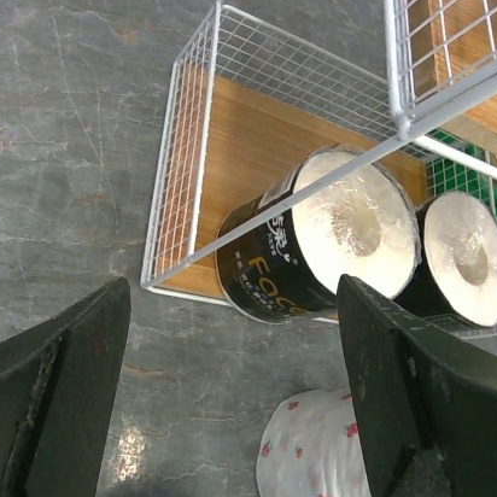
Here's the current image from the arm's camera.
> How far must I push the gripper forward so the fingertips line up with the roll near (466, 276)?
~106 mm
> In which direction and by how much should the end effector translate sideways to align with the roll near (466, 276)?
right: 164 mm
